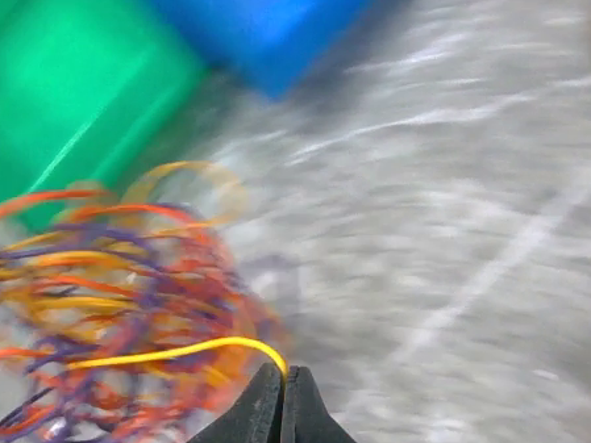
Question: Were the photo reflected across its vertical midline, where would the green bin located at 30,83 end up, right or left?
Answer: Right

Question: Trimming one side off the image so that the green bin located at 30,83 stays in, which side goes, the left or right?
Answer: Right

